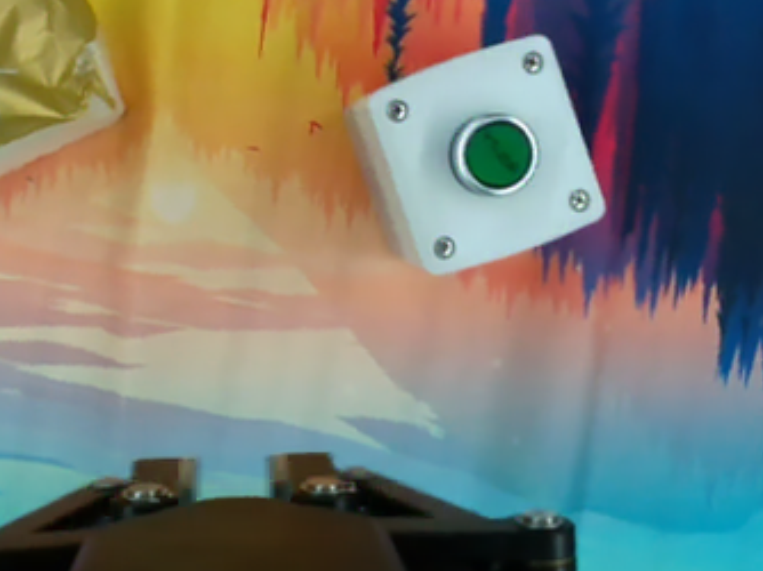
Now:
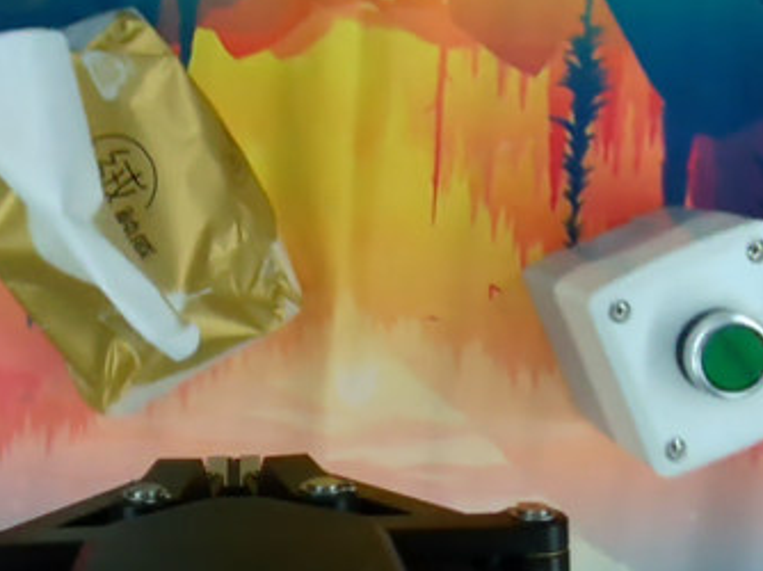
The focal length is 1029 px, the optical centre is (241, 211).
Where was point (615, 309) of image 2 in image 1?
[394, 109]
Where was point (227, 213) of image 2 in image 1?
[38, 2]
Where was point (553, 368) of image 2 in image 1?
[367, 206]
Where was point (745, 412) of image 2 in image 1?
[511, 213]
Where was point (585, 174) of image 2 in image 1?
[408, 21]
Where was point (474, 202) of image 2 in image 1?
[299, 38]
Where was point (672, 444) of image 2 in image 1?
[442, 242]
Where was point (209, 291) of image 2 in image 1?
[12, 71]
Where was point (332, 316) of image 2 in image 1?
[155, 137]
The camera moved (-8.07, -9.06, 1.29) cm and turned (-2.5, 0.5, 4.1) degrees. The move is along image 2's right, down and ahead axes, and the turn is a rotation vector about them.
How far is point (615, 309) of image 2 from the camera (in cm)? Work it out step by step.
In image 1: (394, 109)
Lens distortion: small
Corrected for the turn = (394, 109) rotated by (2.5, -0.5, -4.1) degrees = (376, 53)
Shift in y = 53 − 309 = -256 px
Pixels from centre = 53 − 211 = -158 px
Depth = (focal length × move down − pixels from centre × move ahead) ÷ shift = (1029 × (-9.06) − (-158) × 1.29) ÷ (-256) = (-9322.74 − (-203.82)) ÷ (-256) = -9118.92 ÷ (-256) = 35.6 cm
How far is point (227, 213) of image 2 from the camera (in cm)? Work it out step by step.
In image 1: (38, 2)
Lens distortion: small
Corrected for the turn = (38, 2) rotated by (2.5, -0.5, -4.1) degrees = (10, -30)
Shift in y = -30 − 213 = -243 px
Pixels from centre = -30 − 211 = -241 px
Depth = (focal length × move down − pixels from centre × move ahead) ÷ shift = (1029 × (-9.06) − (-241) × 1.29) ÷ (-243) = (-9322.74 − (-310.89)) ÷ (-243) = -9011.85 ÷ (-243) = 37.1 cm
